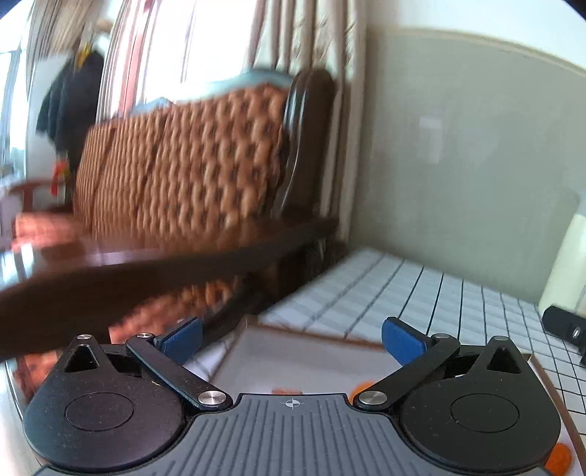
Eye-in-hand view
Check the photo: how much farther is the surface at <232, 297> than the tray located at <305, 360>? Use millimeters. 250 mm
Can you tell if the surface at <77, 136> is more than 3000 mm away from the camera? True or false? false
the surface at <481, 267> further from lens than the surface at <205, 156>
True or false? false
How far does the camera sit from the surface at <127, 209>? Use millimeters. 791 mm
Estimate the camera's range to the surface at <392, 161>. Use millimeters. 566 mm
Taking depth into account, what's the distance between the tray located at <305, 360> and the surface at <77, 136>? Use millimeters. 1999 mm
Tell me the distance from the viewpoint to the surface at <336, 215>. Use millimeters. 628 mm
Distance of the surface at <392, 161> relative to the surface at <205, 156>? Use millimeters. 430 mm
